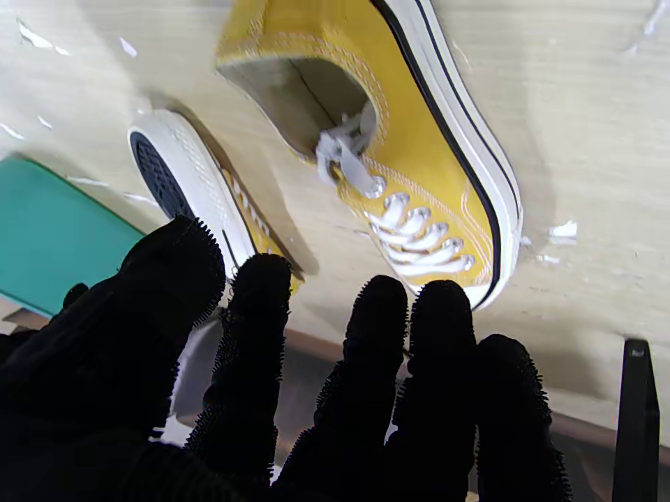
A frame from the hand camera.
depth of the spot at (567, 281):
28.4 cm
the spot at (187, 45) camera distance:
21.4 cm
closest between the spot at (129, 42) and the spot at (325, 194):
the spot at (129, 42)
farther one between the spot at (229, 192) and the spot at (197, 344):
the spot at (197, 344)
the spot at (664, 132) depth:
17.0 cm
dist the spot at (197, 344) to the spot at (567, 281):
62.8 cm
